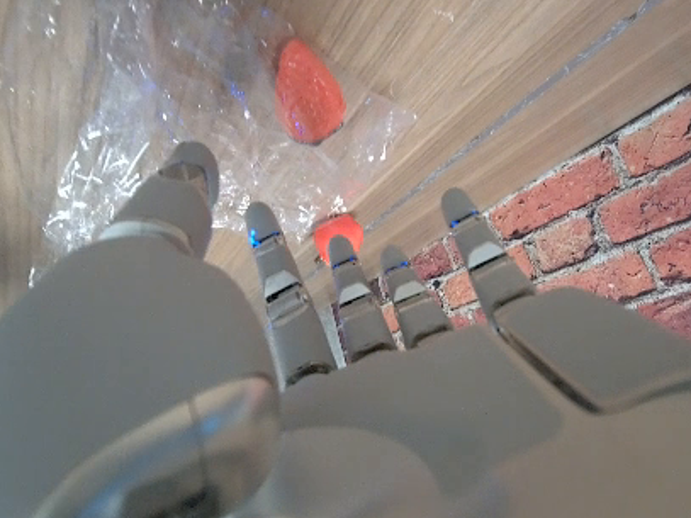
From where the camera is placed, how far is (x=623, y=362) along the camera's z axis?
62mm

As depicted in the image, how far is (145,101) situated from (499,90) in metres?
0.277

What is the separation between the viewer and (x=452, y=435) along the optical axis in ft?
0.188

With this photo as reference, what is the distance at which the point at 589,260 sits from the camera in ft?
1.888

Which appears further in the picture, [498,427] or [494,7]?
[494,7]

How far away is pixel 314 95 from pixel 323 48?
3.4 cm

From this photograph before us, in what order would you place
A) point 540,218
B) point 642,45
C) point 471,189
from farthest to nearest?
point 540,218
point 471,189
point 642,45

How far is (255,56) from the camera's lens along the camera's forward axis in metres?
0.204

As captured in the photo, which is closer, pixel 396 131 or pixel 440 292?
pixel 396 131

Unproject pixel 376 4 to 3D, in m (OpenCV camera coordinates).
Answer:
(0.016, -0.124, 0.203)

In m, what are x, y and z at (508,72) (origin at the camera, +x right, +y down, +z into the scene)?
(0.128, -0.136, 0.308)

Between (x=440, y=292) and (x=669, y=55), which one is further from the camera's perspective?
(x=440, y=292)

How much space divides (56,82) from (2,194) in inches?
3.83

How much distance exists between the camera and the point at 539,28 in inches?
10.71

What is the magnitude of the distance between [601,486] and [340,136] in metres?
0.278

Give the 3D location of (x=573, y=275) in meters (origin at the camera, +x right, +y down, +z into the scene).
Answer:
(0.348, 0.025, 0.594)

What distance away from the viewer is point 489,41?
0.871ft

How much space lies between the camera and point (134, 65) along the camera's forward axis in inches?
7.15

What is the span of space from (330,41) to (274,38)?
1.31 inches

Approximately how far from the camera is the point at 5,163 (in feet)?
0.668

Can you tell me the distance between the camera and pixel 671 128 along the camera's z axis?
1.632 feet

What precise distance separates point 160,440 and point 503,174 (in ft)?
1.867

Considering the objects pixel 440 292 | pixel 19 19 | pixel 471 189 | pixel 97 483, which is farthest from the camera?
pixel 440 292
